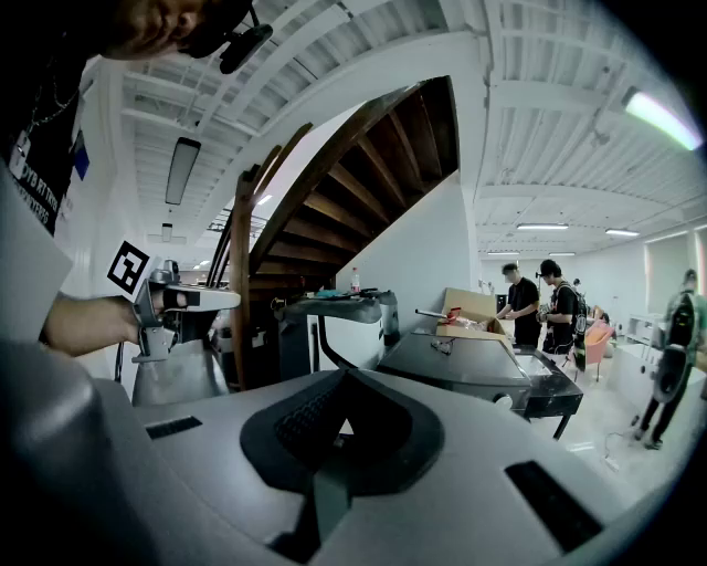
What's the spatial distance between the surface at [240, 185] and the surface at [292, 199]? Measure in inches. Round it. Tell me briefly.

Just about 32 inches.

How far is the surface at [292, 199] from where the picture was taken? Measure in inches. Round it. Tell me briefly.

Somewhere near 43 inches.

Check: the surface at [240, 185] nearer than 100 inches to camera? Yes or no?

yes

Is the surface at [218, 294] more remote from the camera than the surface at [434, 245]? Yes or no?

no

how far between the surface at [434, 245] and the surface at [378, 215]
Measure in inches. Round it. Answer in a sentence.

I'd say 30 inches.

